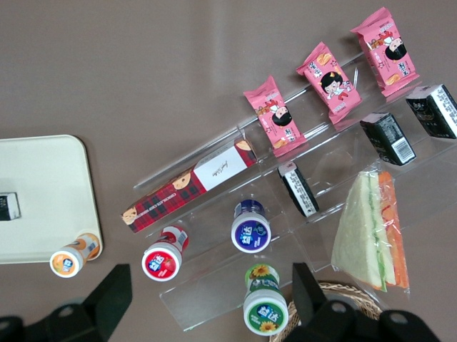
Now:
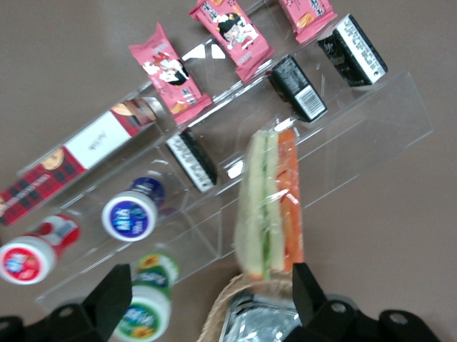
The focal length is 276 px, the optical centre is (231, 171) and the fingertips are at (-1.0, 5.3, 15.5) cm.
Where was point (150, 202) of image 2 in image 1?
[267, 222]
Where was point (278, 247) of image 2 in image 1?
[390, 266]
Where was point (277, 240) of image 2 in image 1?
[389, 260]
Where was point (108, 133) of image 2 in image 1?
[230, 163]
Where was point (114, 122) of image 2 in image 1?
[236, 154]
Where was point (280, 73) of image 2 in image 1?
[382, 127]
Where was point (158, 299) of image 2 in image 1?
[283, 301]
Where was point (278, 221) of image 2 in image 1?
[387, 245]
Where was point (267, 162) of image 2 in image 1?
[372, 198]
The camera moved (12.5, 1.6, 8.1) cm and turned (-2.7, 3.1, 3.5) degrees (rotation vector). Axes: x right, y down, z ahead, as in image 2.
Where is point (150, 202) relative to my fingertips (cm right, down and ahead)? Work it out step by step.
Match in image 1: (267, 222)
Lens distortion: small
Corrected for the turn = (267, 222) rotated by (2.7, -3.1, -3.5) degrees = (254, 207)
Disparity in x = 254 - 150 = 104 px
Pixels from centre = 254 - 231 = 23 px
Depth = (focal length * move right - pixels from centre * move ahead) / disparity = (276 * 12.5 - 23 * 8.1) / 104 = (3450 - 186.3) / 104 = 3263.7 / 104 = 31.4 cm
Right of the camera = (x - centre x) * depth / focal length = (150 - 231) * 31.4 / 276 = -9.2 cm
Down from the camera = (y - centre y) * depth / focal length = (202 - 171) * 31.4 / 276 = 3.5 cm
From the fingertips = (right, down, depth) - fingertips = (-9.2, 3.5, 31.4) - (-1.0, 5.3, 15.5) = (-8.2, -1.8, 15.9) cm
Between the fingers? no
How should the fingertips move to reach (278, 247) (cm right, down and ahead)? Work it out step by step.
Match in image 1: (390, 266)
Lens distortion: small
Corrected for the turn = (390, 266) rotated by (2.7, -3.1, -3.5) degrees = (373, 240)
Disparity in x = 373 - 278 = 95 px
Pixels from centre = 373 - 231 = 142 px
Depth = (focal length * move right - pixels from centre * move ahead) / disparity = (276 * 12.5 - 142 * 8.1) / 95 = (3450 - 1150.2) / 95 = 2299.8 / 95 = 24.2 cm
Right of the camera = (x - centre x) * depth / focal length = (278 - 231) * 24.2 / 276 = 4.1 cm
Down from the camera = (y - centre y) * depth / focal length = (247 - 171) * 24.2 / 276 = 6.7 cm
From the fingertips = (right, down, depth) - fingertips = (4.1, 6.7, 24.2) - (-1.0, 5.3, 15.5) = (5.1, 1.4, 8.7) cm
Between the fingers? no
